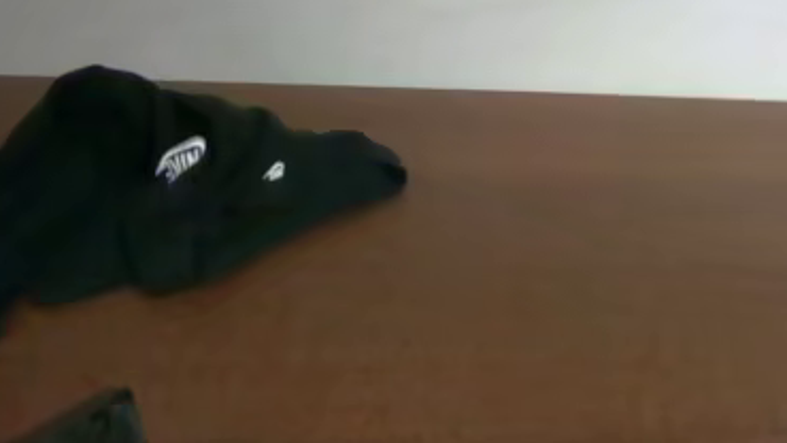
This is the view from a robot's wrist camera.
**To grab the black garment seen at (54, 218), do I steer left or right?**
left

**What distance is the black garment seen at (54, 218) from the camera at? Use millimeters. Digits only.**
386

